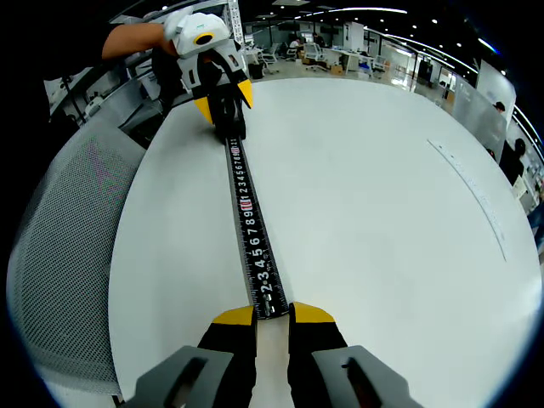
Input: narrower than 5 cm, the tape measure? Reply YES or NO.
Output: YES
